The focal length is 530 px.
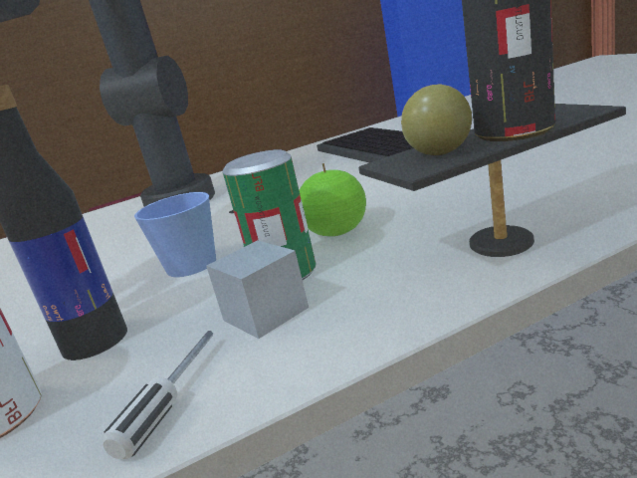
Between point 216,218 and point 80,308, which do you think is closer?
point 80,308

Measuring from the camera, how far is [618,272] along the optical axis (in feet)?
1.48

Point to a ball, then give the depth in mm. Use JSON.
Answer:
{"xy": [436, 119], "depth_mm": 404}

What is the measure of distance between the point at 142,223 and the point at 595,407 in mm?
1244

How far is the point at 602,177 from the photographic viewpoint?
60.1cm

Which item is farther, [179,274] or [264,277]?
[179,274]

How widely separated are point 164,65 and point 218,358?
53.1 centimetres

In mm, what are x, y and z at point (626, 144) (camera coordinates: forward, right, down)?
(689, 404, -123)

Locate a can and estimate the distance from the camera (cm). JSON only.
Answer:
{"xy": [270, 204], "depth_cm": 47.6}

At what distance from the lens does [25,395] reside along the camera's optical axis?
15.38 inches

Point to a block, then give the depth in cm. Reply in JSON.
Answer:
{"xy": [258, 287], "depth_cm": 42.3}

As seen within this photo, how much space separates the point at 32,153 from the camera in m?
0.42

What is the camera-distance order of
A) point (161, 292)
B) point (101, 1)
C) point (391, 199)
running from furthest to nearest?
point (101, 1)
point (391, 199)
point (161, 292)

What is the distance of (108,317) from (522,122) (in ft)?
1.27

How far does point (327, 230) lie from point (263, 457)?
0.28m

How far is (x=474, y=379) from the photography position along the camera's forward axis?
150.7cm

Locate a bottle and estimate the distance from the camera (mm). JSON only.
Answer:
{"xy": [54, 245], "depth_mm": 426}

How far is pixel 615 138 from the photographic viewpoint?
0.72 m

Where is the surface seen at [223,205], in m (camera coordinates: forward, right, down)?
(0.819, -0.148, -0.052)

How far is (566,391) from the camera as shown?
1390 millimetres

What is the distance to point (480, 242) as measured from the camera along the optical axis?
49.3 centimetres
